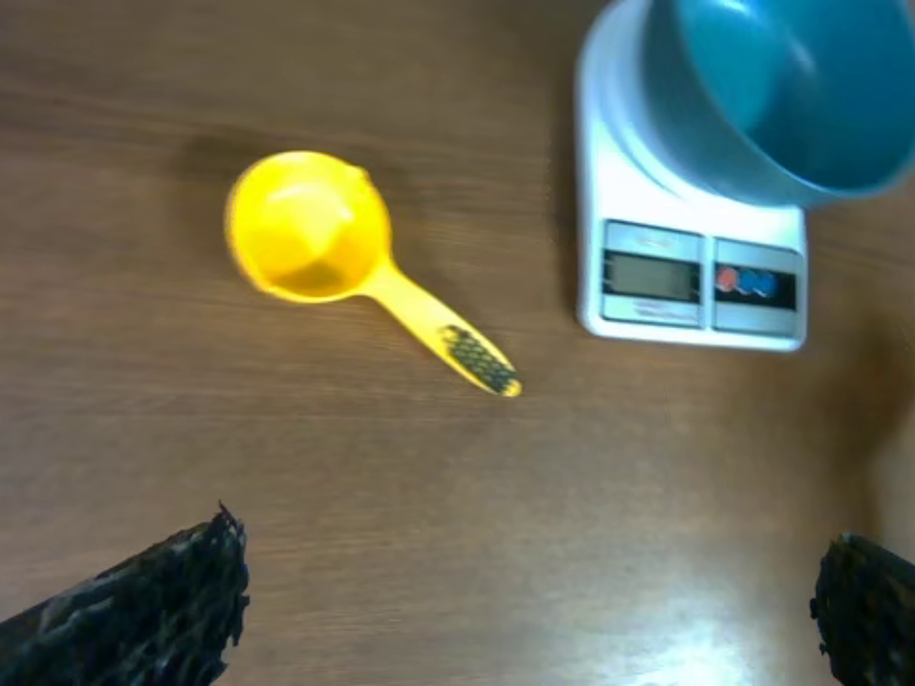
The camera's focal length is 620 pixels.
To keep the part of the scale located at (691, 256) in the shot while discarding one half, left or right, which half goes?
left

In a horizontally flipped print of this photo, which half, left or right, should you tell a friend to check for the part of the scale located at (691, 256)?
left

